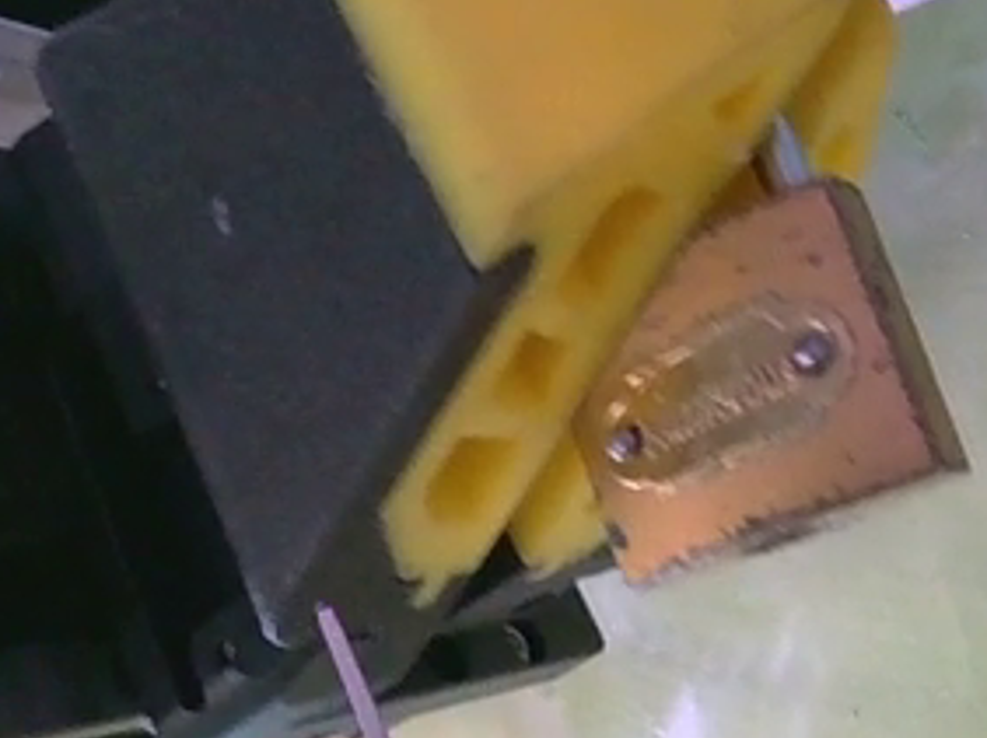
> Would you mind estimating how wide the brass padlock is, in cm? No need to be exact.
3
